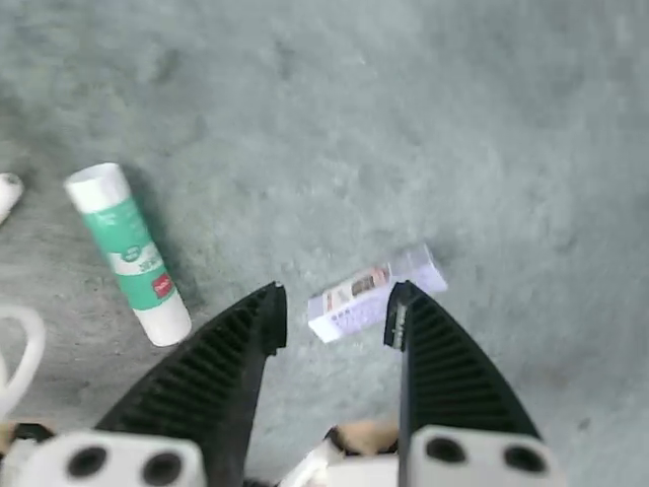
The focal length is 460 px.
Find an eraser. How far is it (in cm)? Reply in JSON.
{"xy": [375, 292], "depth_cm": 19.2}
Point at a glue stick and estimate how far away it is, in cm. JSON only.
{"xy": [126, 254], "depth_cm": 18.1}
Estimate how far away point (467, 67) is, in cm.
15.5
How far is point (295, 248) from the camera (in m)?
0.194
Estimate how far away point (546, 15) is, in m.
0.146
